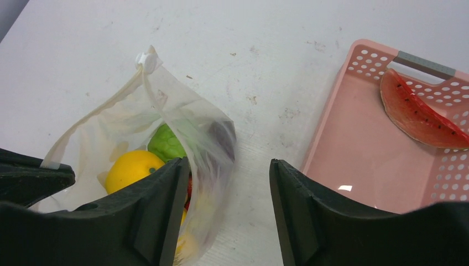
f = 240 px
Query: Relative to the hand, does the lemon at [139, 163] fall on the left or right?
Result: left
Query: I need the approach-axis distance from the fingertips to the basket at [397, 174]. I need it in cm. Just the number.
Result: 11.2
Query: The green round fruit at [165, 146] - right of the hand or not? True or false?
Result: false
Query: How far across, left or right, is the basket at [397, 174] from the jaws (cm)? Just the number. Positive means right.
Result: 26.9
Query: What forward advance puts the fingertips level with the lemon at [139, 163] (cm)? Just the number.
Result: 5.4
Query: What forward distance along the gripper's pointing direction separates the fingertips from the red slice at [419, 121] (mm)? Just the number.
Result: 163
